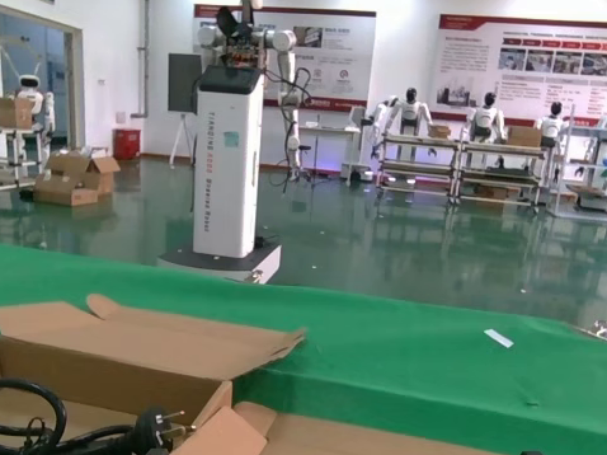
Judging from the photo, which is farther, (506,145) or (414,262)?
(506,145)

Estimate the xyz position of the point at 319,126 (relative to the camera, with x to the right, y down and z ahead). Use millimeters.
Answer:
(201, -1271, 6386)

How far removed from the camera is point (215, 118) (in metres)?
2.511

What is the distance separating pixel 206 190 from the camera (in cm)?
260.1

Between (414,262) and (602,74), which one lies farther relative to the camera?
(602,74)

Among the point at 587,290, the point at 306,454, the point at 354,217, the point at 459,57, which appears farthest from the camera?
the point at 459,57

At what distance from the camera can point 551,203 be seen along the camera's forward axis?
5729mm

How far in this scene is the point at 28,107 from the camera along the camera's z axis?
479.6cm

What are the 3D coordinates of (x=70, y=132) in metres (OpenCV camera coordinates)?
(-2.868, -1.161, 6.183)

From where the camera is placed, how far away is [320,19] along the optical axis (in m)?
6.231

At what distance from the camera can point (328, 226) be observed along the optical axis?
14.556ft

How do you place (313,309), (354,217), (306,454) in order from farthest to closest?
(354,217), (313,309), (306,454)

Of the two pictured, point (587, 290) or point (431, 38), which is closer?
point (587, 290)

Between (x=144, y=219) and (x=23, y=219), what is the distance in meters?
0.957

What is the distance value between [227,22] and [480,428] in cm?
253.2

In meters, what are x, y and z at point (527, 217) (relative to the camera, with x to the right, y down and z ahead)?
(2.389, -0.099, 5.286)

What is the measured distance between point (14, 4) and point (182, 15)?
1993 millimetres

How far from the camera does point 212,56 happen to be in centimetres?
267.0

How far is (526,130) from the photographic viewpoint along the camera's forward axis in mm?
5792

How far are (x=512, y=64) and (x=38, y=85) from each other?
5.385 metres

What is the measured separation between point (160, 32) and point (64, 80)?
4.646 ft

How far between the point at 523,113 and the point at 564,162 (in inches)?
31.97

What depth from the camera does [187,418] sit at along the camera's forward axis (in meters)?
0.441
